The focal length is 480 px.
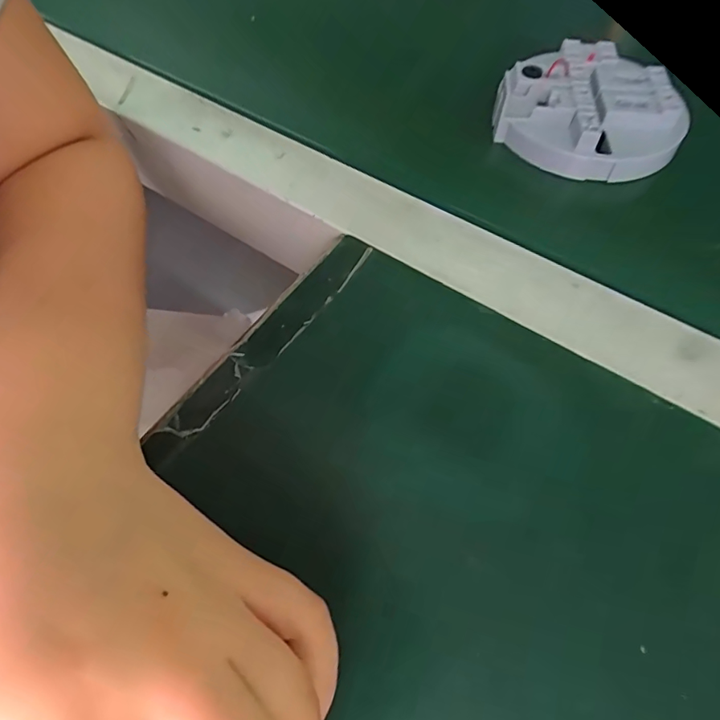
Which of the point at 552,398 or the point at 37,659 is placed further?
the point at 552,398

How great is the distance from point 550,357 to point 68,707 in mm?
185

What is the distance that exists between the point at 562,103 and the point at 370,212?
0.388 feet

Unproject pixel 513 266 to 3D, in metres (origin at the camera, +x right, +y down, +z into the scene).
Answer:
(0.069, -0.042, 0.218)

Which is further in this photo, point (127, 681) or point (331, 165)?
point (331, 165)

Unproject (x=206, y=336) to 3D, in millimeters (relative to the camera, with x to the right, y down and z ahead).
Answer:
(-164, -25, 517)

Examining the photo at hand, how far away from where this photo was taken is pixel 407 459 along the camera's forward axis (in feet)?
0.895

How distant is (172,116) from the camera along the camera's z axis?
0.924 ft

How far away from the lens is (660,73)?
257 mm

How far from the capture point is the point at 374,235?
227 millimetres

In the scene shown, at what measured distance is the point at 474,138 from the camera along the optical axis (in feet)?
0.928

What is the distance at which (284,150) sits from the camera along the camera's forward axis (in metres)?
0.269

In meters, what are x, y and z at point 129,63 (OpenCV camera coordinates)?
(-0.147, -0.189, 0.308)

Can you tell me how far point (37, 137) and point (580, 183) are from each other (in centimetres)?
27.0

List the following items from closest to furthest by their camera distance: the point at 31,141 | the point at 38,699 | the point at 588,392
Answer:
1. the point at 38,699
2. the point at 588,392
3. the point at 31,141

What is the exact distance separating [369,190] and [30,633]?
0.220m

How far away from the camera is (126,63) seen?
1.011 feet

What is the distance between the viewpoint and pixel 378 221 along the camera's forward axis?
0.748ft

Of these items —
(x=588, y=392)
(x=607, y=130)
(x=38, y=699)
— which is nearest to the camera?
(x=38, y=699)

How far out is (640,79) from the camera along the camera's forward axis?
0.852ft

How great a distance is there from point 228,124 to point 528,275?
0.191m

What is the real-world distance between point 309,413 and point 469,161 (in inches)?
7.01

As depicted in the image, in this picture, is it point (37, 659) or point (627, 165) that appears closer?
point (37, 659)
